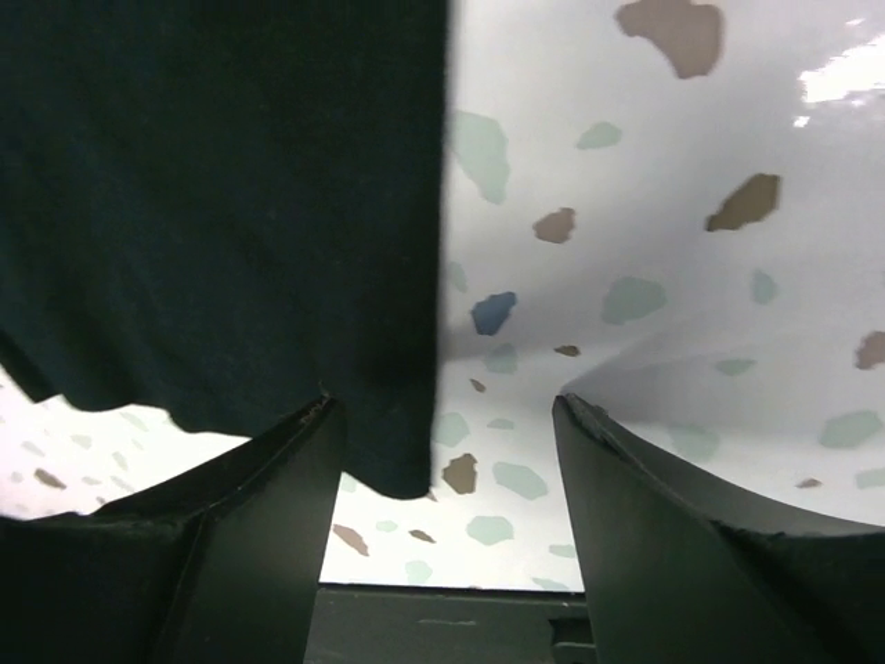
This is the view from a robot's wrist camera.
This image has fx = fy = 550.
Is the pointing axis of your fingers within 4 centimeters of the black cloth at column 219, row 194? Nope.
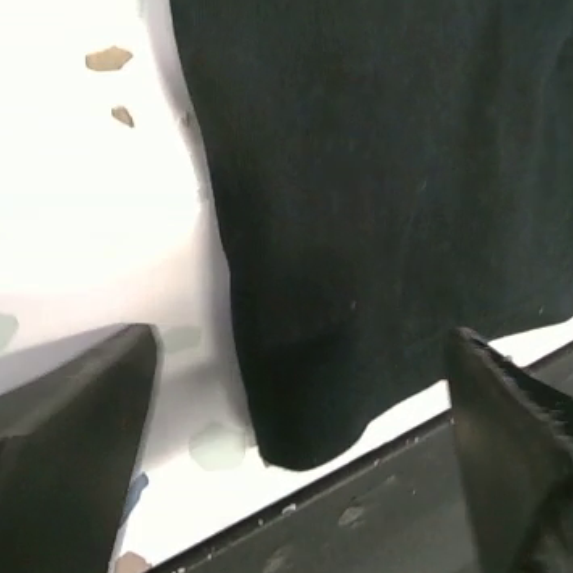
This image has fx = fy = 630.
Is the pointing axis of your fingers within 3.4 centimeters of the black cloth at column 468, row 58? Nope.
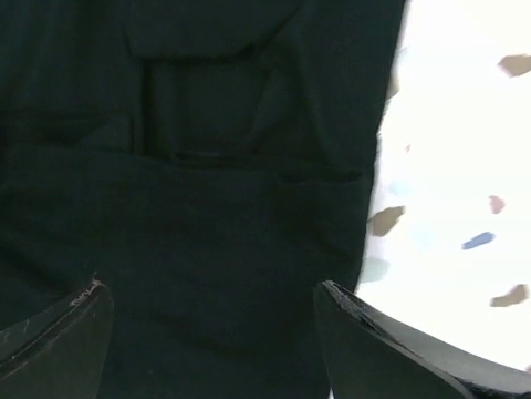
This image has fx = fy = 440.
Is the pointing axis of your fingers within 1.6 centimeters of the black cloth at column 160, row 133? Nope.
